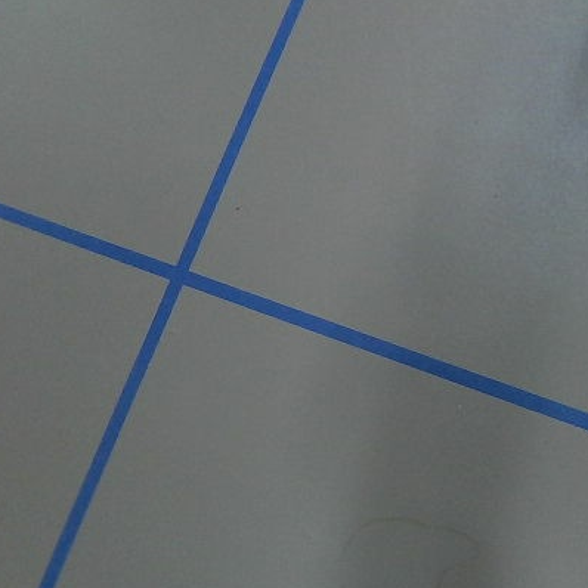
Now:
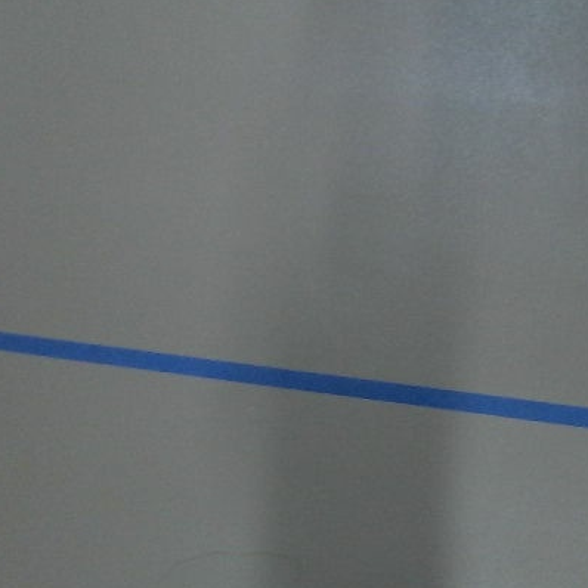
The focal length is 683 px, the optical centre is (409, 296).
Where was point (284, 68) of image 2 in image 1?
[541, 134]
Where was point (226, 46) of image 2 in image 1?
[497, 107]
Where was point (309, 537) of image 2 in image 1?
[486, 523]
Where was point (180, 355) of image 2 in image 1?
[408, 347]
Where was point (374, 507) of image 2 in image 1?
[547, 512]
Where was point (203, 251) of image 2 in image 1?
[444, 267]
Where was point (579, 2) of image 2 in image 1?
out of view
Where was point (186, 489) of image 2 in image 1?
[390, 459]
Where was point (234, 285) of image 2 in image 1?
[464, 300]
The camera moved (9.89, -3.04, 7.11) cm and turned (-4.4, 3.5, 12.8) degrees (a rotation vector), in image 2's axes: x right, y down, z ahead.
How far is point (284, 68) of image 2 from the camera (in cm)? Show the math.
Same point in image 1: (541, 134)
Lens distortion: small
With the camera's turn undone = (541, 134) rotated by (4.4, -3.5, -12.8) degrees = (456, 58)
Parallax in x = 456 - 284 = 172 px
Pixels from centre = 456 - 409 = 47 px
Depth = (focal length · move right - pixels from centre · move ahead) / parallax = (683 · 9.89 - 47 · 7.11) / 172 = (6754.87 - 334.17) / 172 = 6420.7 / 172 = 37.3 cm
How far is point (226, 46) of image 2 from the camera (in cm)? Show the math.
Same point in image 1: (497, 107)
Lens distortion: small
With the camera's turn undone = (497, 107) rotated by (4.4, -3.5, -12.8) degrees = (406, 40)
Parallax in x = 406 - 226 = 180 px
Pixels from centre = 406 - 409 = -3 px
Depth = (focal length · move right - pixels from centre · move ahead) / parallax = (683 · 9.89 - (-3) · 7.11) / 180 = (6754.87 - (-21.33)) / 180 = 6776.2 / 180 = 37.6 cm
